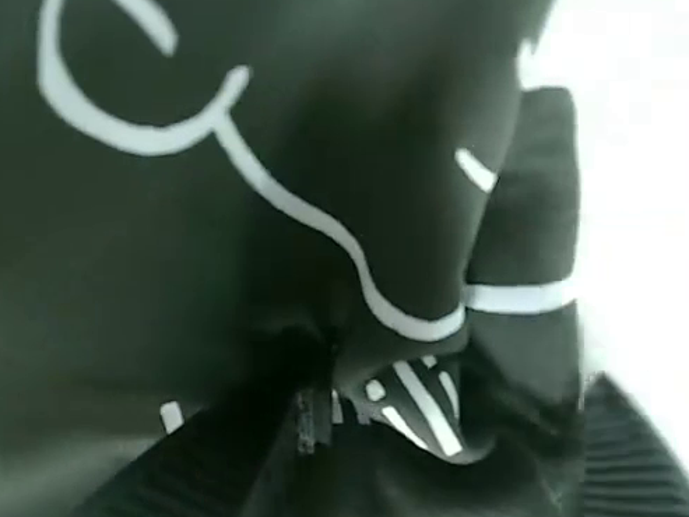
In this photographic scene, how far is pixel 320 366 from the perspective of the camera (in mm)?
121

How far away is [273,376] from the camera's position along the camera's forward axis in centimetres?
12.1

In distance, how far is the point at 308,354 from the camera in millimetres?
122

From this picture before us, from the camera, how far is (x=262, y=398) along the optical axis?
114 mm

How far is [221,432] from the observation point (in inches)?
4.10

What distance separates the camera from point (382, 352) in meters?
0.115

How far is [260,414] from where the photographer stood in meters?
0.110

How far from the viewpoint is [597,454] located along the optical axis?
3.73 inches

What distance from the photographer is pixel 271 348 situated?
0.123 metres
